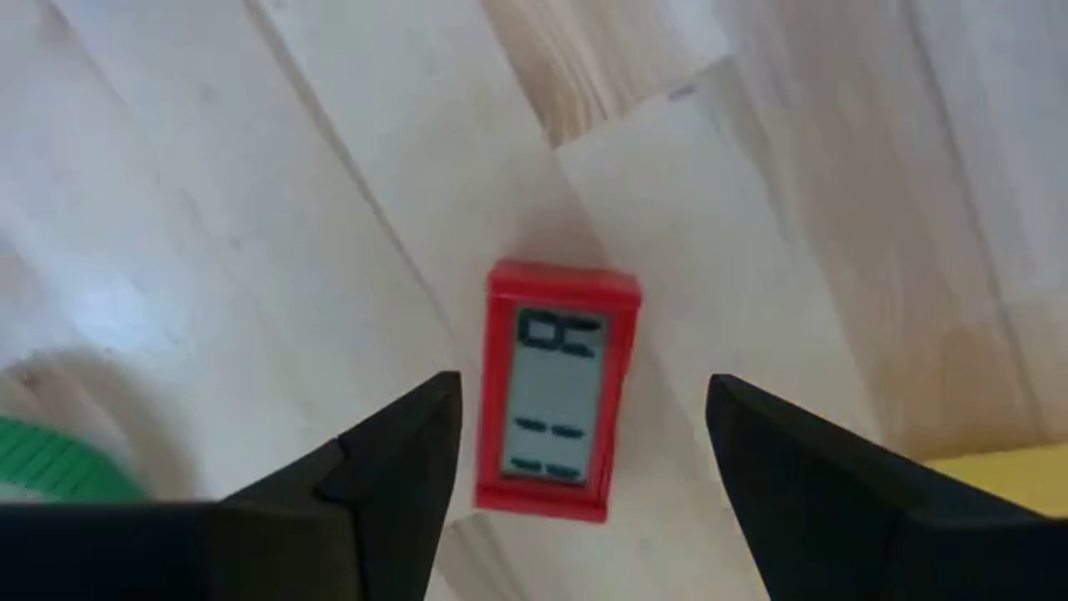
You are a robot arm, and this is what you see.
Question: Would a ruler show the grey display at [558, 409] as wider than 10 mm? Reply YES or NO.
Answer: YES.

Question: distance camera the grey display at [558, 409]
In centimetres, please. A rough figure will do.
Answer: I'd say 13 cm.

